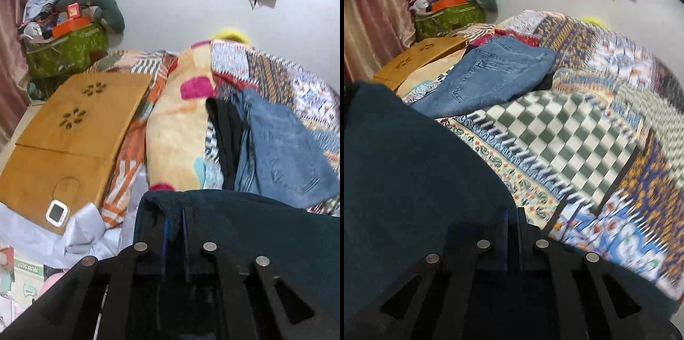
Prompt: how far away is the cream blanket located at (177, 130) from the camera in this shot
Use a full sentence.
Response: The cream blanket located at (177, 130) is at a depth of 334 millimeters.

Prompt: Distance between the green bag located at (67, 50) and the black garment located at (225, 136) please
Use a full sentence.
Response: A string stretched from the green bag located at (67, 50) to the black garment located at (225, 136) would measure 1168 millimeters.

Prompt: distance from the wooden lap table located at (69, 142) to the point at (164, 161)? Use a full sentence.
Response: A straight line from the wooden lap table located at (69, 142) to the point at (164, 161) would be 236 millimeters long.

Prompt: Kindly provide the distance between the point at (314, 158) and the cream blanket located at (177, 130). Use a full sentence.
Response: The actual distance between the point at (314, 158) and the cream blanket located at (177, 130) is close to 306 millimeters.

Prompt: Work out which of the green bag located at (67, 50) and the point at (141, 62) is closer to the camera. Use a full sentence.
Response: Measured from the camera, the closer of the green bag located at (67, 50) and the point at (141, 62) is the point at (141, 62).

